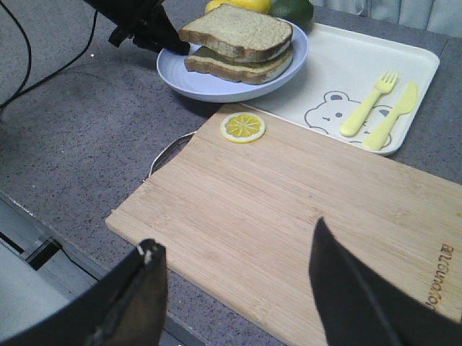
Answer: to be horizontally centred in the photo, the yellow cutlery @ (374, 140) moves left.
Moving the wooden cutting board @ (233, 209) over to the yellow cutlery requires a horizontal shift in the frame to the right.
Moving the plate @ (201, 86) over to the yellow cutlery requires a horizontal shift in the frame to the right.
